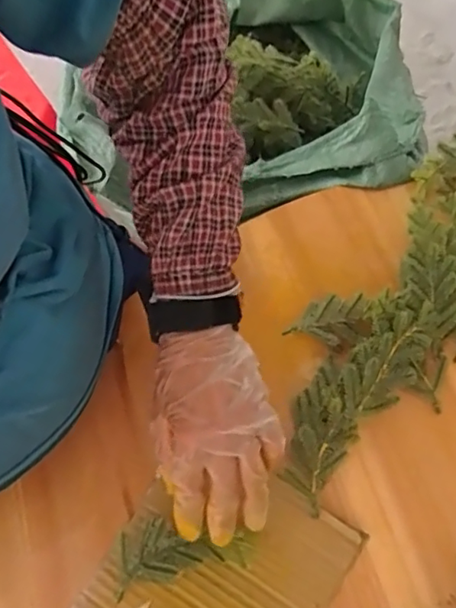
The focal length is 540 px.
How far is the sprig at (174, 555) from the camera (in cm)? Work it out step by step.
Edges: (115, 572), (251, 534)
True span ≈ 10.8 cm
Span in pixels = √((251 - 115)² + (572 - 534)²) = 141 px
Depth = focal length × true span / span in pixels = 540 × 10.8 / 141 = 41.4 cm
